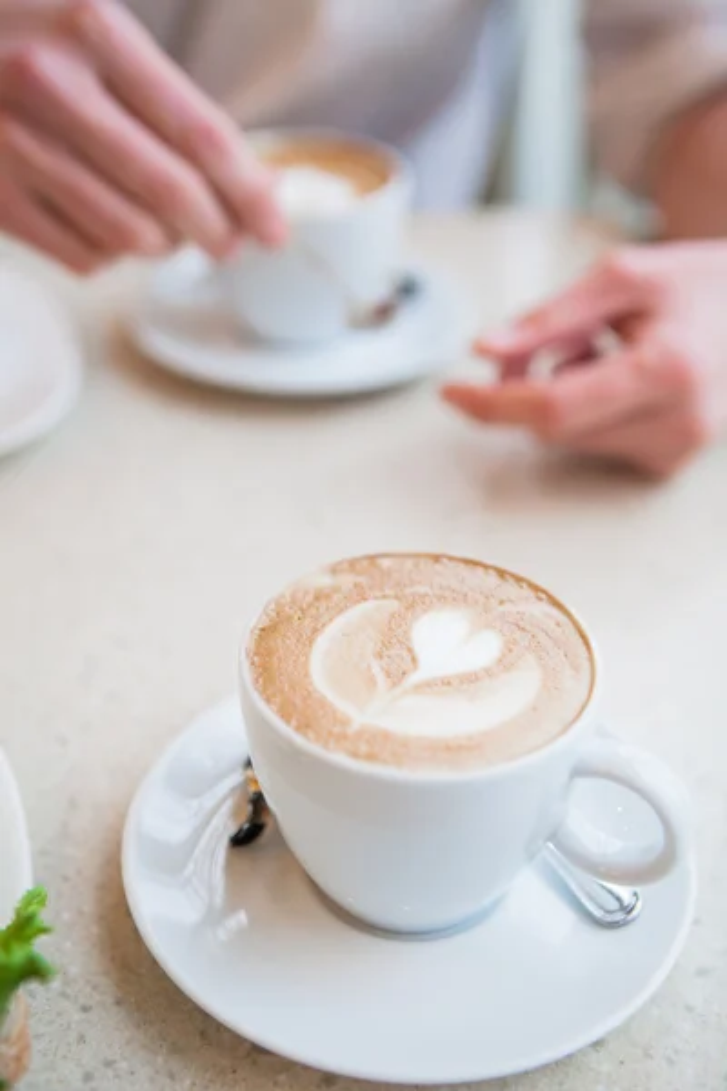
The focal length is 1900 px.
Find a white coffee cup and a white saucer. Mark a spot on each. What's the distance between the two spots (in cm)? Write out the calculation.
White coffee cup: at (451, 819), depth ≈ 47.6 cm
White saucer: at (364, 973), depth ≈ 49.7 cm
Difference across the image ≈ 4.9 cm
Depth difference = 49.7 − 47.6 = 2.1 cm
Straight-line distance = √(difference across the image² + depth difference²) = √(4.9² + 2.1²) = 5.3 cm
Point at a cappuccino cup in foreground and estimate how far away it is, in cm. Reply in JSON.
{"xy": [437, 737], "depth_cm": 48.3}
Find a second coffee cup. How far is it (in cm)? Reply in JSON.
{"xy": [324, 239], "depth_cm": 84.1}
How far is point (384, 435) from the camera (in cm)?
81.4
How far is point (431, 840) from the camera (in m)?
0.481
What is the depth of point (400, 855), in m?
0.486
